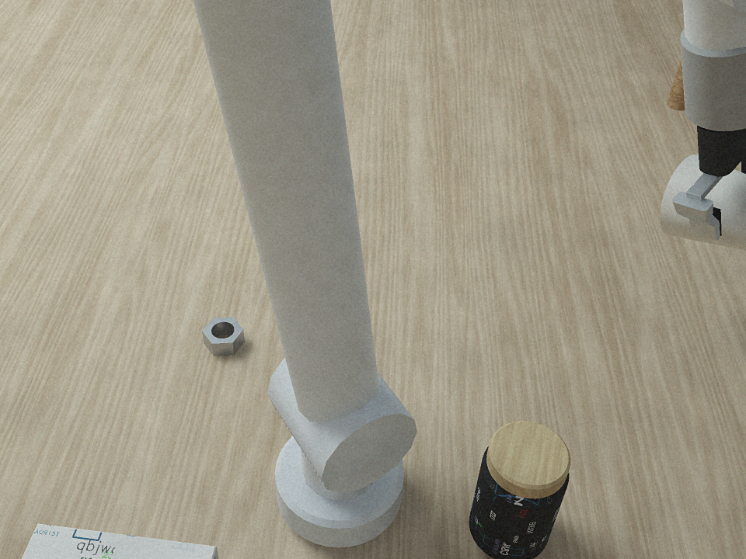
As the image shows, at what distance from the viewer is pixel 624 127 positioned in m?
1.059

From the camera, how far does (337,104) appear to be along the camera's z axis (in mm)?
383

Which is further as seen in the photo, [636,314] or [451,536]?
[636,314]

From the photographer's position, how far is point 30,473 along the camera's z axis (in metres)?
0.656

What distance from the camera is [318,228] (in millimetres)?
417

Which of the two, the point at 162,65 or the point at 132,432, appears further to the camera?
the point at 162,65

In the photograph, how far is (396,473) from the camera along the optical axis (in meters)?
0.629

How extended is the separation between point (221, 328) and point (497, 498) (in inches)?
12.53

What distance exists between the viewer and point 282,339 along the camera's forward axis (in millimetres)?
500

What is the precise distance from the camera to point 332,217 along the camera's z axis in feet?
1.367

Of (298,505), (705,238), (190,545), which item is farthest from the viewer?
(705,238)

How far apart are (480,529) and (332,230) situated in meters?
0.294

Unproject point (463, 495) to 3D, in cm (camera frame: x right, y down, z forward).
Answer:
(7.2, 17.1, 65.7)

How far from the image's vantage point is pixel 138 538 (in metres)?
0.436

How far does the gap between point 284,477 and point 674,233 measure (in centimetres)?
39.6

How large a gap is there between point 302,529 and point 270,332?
21.7 centimetres

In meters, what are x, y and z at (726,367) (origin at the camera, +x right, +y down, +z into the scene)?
(0.326, 0.081, 0.767)

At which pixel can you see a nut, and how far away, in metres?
(225, 343), 0.743 metres
